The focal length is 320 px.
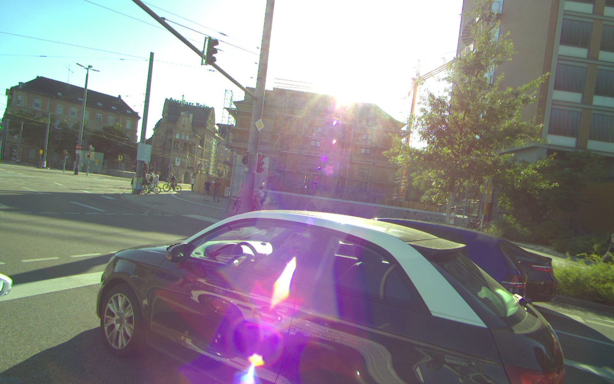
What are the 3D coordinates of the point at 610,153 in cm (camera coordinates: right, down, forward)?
(2491, -372, 2600)

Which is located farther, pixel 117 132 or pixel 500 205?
pixel 117 132

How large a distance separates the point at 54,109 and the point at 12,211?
82.9 meters

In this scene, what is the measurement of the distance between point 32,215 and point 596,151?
36481 millimetres

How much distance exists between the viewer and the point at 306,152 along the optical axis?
3741 cm

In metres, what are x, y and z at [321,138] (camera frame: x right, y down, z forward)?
(1.52, -6.90, 36.24)

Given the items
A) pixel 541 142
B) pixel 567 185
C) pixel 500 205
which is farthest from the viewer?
pixel 500 205

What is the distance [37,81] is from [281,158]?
71747 millimetres

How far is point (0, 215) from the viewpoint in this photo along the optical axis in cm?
878

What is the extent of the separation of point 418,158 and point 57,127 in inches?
3194

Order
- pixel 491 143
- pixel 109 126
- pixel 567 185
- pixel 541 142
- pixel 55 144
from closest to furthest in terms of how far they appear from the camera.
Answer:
pixel 541 142 → pixel 491 143 → pixel 567 185 → pixel 55 144 → pixel 109 126

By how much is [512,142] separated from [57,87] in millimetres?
96408

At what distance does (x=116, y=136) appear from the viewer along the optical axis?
73.4 m

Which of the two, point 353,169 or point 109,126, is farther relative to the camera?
point 109,126

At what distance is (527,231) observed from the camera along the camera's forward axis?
2228 centimetres

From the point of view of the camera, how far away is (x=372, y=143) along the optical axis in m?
38.1

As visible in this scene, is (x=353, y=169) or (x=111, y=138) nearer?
(x=353, y=169)

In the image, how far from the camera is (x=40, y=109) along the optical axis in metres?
71.2

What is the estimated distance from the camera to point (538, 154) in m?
26.1

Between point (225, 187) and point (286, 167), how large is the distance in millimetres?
7831

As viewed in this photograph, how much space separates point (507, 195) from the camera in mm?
25114

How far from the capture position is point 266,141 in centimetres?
3839

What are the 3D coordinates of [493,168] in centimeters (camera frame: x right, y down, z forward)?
(500, -83, 852)
